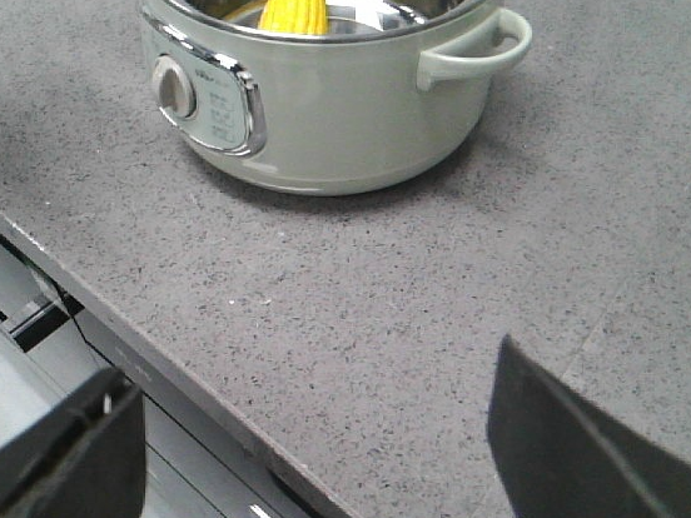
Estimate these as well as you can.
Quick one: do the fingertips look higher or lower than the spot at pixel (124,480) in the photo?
higher
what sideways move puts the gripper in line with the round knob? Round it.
8 centimetres left
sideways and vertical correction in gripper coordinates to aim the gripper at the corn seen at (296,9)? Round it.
1 centimetre left, 7 centimetres up
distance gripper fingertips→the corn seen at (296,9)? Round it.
approximately 37 centimetres
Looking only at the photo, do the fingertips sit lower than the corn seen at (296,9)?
yes
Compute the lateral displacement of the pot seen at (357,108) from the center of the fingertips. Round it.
3 centimetres right
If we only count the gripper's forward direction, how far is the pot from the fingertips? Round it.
approximately 26 centimetres
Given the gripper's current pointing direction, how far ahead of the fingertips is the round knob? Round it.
approximately 29 centimetres
